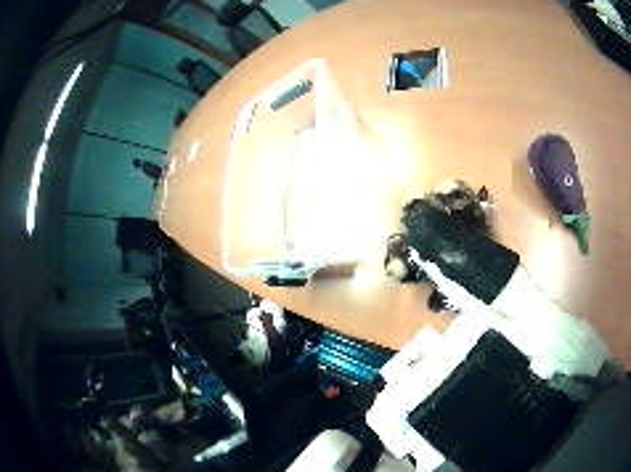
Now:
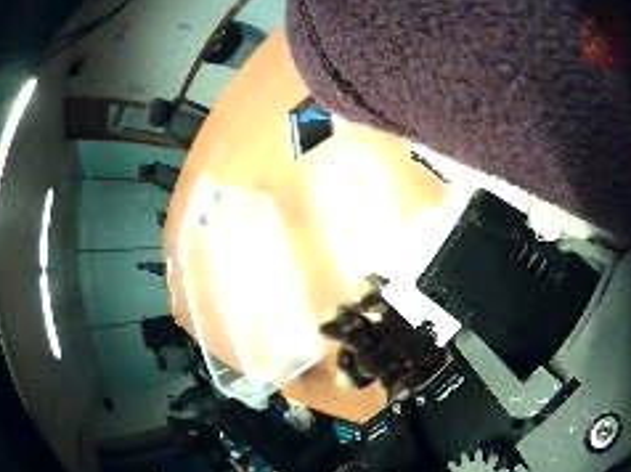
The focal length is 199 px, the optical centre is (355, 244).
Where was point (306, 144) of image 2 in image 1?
[400, 85]
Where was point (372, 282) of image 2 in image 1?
[460, 184]
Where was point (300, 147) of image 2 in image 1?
[395, 85]
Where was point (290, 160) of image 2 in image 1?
[382, 90]
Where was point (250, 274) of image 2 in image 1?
[333, 154]
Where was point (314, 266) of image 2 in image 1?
[378, 177]
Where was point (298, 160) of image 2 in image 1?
[390, 93]
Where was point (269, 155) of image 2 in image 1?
[358, 80]
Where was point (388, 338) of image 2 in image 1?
[455, 231]
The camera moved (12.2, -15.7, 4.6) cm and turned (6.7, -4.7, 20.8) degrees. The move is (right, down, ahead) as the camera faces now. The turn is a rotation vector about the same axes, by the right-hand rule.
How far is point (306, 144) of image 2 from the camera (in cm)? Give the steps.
Same point in image 1: (400, 85)
Lens distortion: too large to triangulate
Depth by eye ≈ 41.1 cm
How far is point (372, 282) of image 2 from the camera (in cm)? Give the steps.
Same point in image 1: (460, 184)
Lens distortion: too large to triangulate
Depth by eye ≈ 23.1 cm
